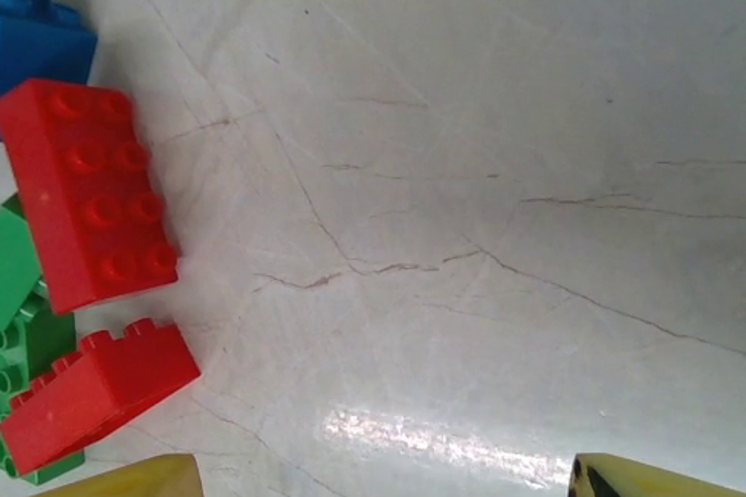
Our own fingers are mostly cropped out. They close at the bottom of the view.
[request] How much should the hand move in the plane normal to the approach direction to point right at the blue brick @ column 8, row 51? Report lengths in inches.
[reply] 4.2 in left, then 2.0 in up
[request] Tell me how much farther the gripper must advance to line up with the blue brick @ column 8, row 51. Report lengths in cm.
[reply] About 11.1 cm
